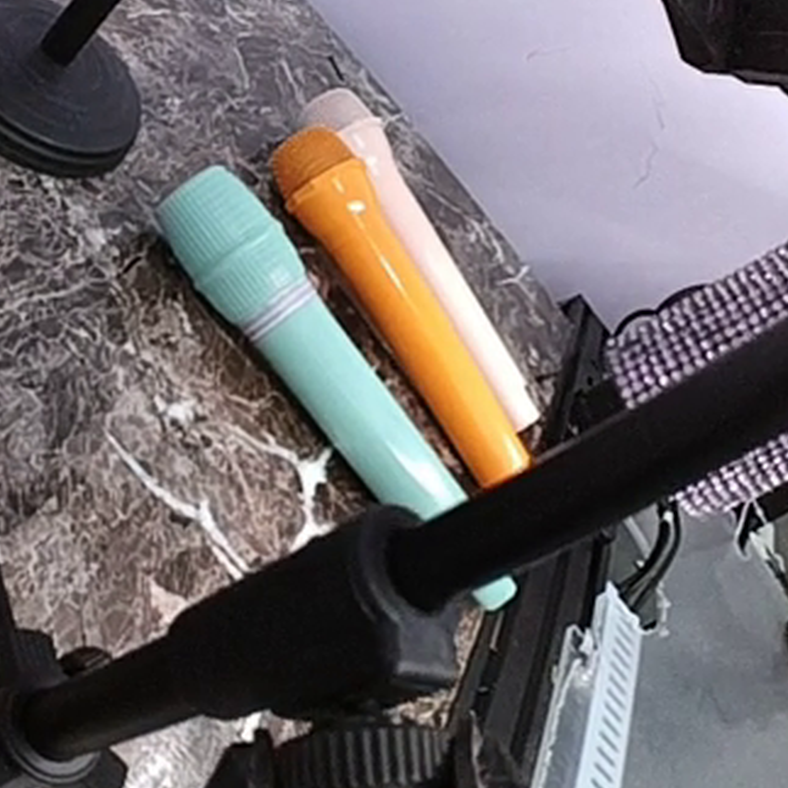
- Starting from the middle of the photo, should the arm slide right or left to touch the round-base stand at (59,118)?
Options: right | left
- left
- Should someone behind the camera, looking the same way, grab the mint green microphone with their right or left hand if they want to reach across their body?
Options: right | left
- right
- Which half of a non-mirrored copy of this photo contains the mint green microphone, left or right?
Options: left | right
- left
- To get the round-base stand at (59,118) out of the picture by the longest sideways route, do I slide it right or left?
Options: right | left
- right
